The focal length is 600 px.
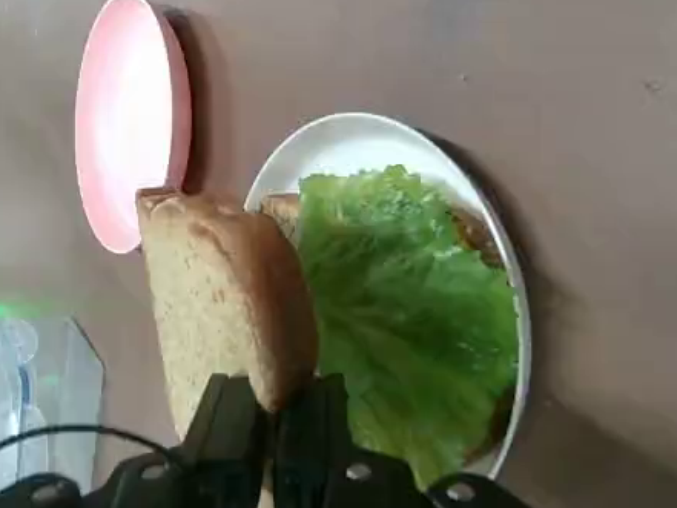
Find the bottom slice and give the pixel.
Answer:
(281, 211)

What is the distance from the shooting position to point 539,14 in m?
0.210

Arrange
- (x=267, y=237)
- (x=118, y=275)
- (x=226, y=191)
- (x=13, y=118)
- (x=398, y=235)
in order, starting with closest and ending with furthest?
(x=267, y=237) < (x=398, y=235) < (x=226, y=191) < (x=118, y=275) < (x=13, y=118)

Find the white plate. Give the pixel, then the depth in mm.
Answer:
[341, 148], 279 mm

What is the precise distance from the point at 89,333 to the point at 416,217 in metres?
0.480

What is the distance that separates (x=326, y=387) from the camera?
0.139 meters

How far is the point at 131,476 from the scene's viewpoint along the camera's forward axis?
3.96 inches

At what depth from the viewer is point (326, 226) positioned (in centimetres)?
24.9

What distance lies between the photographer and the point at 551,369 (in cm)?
21.6

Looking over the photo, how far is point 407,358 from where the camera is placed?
0.214 meters

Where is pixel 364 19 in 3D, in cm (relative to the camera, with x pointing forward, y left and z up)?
(27.6, -1.2, 11.2)

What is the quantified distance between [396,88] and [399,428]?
145 millimetres

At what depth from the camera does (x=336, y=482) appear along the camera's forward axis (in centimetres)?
10.0

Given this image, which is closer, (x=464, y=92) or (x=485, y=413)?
(x=485, y=413)

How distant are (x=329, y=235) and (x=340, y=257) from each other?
0.012 metres

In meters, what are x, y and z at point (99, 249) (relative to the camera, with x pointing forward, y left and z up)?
(0.569, 0.233, 0.005)

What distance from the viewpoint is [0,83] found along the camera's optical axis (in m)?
0.873

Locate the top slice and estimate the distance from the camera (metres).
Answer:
(224, 298), 0.142 metres

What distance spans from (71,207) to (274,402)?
1.877 ft

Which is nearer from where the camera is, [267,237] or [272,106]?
[267,237]
